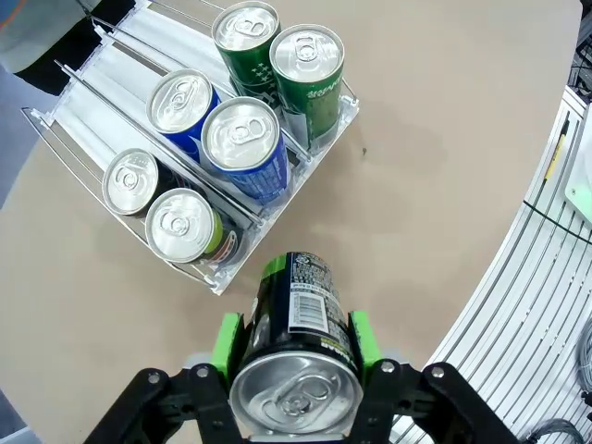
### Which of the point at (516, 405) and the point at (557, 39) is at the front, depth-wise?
the point at (557, 39)

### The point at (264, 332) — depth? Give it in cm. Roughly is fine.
12cm

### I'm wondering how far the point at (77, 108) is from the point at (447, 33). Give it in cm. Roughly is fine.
51cm

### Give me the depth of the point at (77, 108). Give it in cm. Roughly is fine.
37cm

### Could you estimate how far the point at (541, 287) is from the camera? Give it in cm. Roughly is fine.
44cm

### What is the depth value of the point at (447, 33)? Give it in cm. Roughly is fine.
36cm

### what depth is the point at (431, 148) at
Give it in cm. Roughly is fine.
34cm

